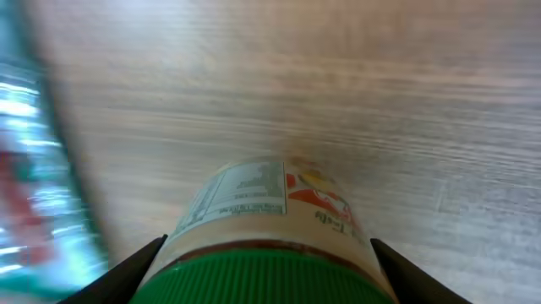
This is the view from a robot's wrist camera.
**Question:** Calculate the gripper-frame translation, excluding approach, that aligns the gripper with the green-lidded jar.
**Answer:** Right: 0 mm, then up: 26 mm

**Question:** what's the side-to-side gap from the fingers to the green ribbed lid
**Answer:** Left: 4 mm

